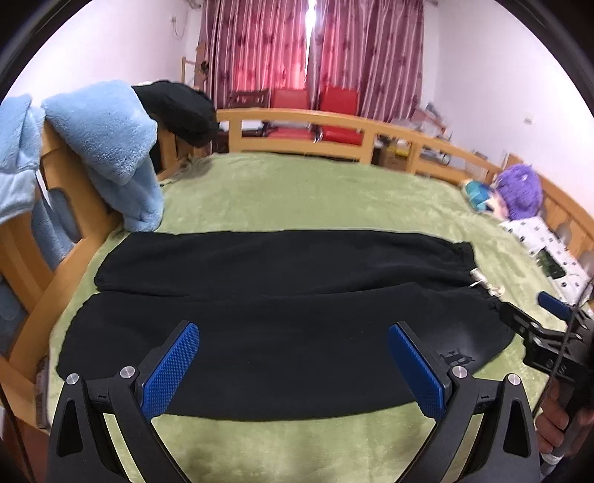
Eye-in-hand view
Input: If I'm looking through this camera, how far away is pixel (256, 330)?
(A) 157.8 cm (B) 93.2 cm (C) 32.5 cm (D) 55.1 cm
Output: C
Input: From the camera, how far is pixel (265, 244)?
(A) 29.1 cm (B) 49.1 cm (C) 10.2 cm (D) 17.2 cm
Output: B
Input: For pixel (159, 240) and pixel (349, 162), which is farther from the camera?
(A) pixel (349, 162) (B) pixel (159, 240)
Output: A
